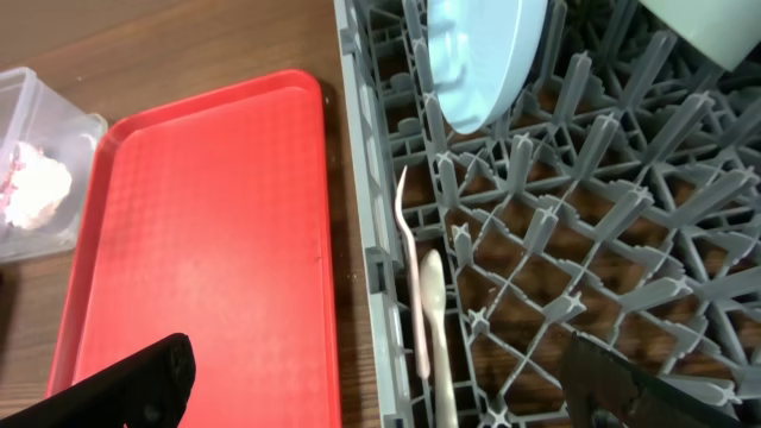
Determine how far the end effector tips are from the white spoon at pixel (432, 268). A rough figure will do. Reply in plain English. Answer: The white spoon at pixel (432, 268) lies roughly 20 cm from the fingertips.
